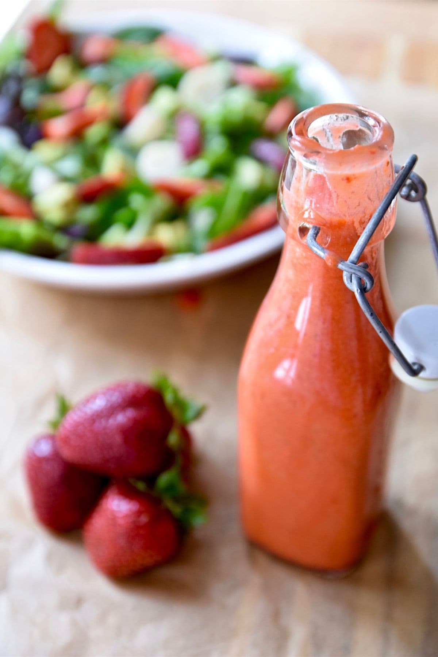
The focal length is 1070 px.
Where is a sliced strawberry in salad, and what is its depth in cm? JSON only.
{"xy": [117, 253], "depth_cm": 49.6}
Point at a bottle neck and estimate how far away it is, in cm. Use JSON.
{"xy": [334, 203], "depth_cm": 31.9}
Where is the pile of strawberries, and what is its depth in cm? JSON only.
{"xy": [119, 475], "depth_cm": 40.7}
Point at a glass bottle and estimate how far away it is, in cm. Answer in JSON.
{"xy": [320, 354], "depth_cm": 35.2}
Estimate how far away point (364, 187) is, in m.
0.32
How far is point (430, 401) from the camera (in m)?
0.47
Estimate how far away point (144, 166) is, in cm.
57.0
